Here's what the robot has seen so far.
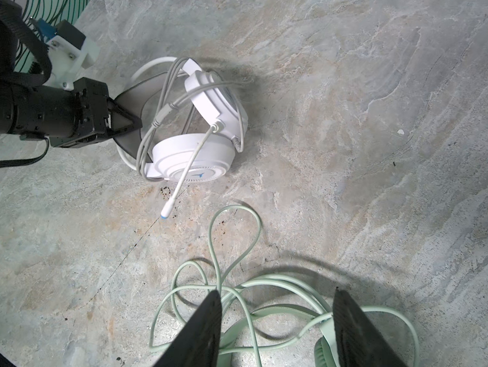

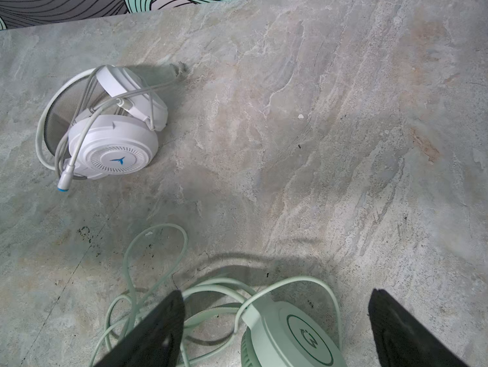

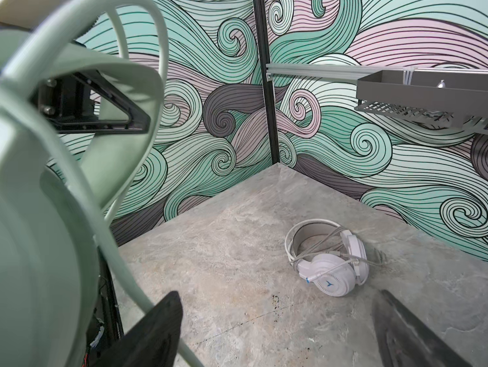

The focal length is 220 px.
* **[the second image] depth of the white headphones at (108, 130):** 29.1 cm.
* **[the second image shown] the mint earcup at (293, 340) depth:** 18.2 cm.
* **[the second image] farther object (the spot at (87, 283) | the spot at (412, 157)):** The spot at (87, 283).
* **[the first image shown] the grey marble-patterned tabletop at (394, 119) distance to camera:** 28.3 cm.
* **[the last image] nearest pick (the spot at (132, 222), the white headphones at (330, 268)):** The white headphones at (330, 268).
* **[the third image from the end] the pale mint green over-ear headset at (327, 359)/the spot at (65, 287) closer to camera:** The pale mint green over-ear headset at (327, 359).
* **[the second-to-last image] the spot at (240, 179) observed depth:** 32.3 cm.
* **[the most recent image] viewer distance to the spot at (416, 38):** 43.0 cm.
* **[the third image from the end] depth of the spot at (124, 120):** 36.4 cm.
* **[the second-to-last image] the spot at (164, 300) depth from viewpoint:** 9.5 cm.
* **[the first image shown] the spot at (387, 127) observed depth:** 28.3 cm.
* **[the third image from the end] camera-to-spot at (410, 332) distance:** 21.6 cm.
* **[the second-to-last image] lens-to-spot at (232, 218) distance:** 31.0 cm.
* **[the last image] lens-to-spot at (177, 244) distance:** 72.6 cm.
